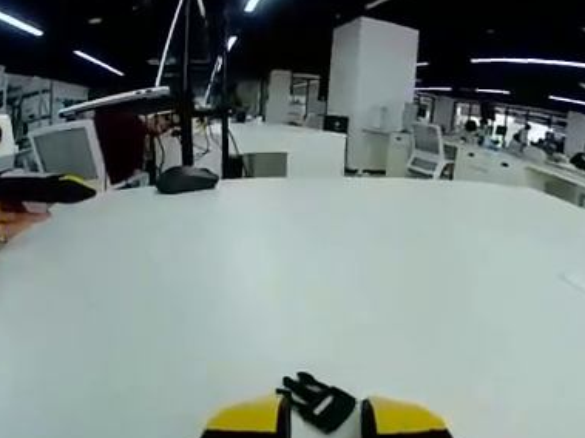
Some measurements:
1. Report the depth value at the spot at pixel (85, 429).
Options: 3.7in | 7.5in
3.7in
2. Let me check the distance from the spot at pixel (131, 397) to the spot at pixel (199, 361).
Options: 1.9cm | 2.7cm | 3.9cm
3.9cm
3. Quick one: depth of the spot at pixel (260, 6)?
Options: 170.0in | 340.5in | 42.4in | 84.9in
170.0in
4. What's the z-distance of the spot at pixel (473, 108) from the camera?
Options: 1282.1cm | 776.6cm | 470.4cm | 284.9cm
470.4cm
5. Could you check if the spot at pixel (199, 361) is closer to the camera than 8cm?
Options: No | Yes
No
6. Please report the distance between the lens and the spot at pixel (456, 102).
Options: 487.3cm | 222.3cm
487.3cm
